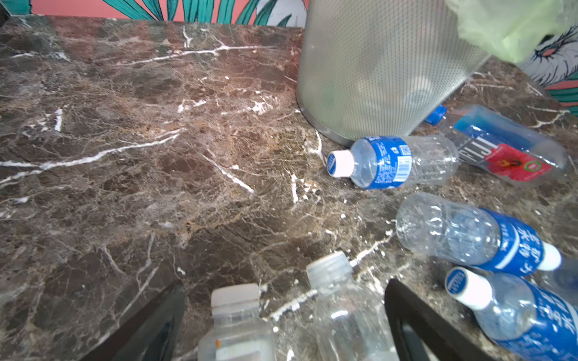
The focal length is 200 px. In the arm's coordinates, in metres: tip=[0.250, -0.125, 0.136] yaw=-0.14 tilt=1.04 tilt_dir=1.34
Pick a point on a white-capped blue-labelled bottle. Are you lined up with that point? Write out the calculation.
White-capped blue-labelled bottle: at (384, 162)
Where the gripper would land, going straight down: (261, 303)
Error right in the image ≈ 0.129 m
Error up in the image ≈ 0.126 m
Image right, in the arm's axes = (cos(yaw), sin(yaw)) = (cos(-0.14), sin(-0.14)) = (0.990, -0.140)
Image up, in the arm's axes = (-sin(yaw), cos(yaw)) = (0.140, 0.990)
Move = error right * image right + error up * image up = 0.129 * (0.990, -0.140) + 0.126 * (0.140, 0.990) = (0.145, 0.107) m
Target = tip + move = (0.250, -0.125) + (0.145, 0.107) = (0.395, -0.018) m
Length of the move = sqrt(0.145^2 + 0.107^2) = 0.180 m
Lined up (within 0.02 m)? 0.180 >= 0.02, so no
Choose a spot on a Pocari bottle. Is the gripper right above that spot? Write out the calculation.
Pocari bottle: at (466, 235)
Where the gripper would land, going straight down: (261, 303)
Error right in the image ≈ 0.198 m
Error up in the image ≈ 0.051 m
Image right, in the arm's axes = (cos(yaw), sin(yaw)) = (cos(-0.14), sin(-0.14)) = (0.990, -0.140)
Image up, in the arm's axes = (-sin(yaw), cos(yaw)) = (0.140, 0.990)
Move = error right * image right + error up * image up = 0.198 * (0.990, -0.140) + 0.051 * (0.140, 0.990) = (0.203, 0.023) m
Target = tip + move = (0.250, -0.125) + (0.203, 0.023) = (0.453, -0.102) m
Length of the move = sqrt(0.203^2 + 0.023^2) = 0.204 m
Lined up (within 0.02 m)? 0.204 >= 0.02, so no
